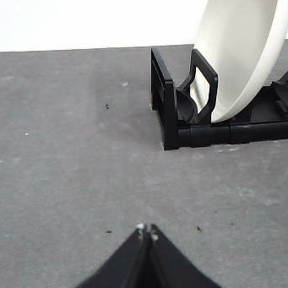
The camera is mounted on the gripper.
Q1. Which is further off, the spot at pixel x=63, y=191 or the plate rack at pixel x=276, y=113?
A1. plate rack at pixel x=276, y=113

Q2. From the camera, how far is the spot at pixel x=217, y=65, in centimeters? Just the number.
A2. 48

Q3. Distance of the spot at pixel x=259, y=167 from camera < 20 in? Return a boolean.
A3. true

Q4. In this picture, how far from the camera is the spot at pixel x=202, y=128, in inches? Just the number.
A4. 16

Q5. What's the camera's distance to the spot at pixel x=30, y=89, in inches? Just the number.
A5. 22

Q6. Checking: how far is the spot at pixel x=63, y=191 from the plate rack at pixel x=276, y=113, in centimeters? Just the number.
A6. 27

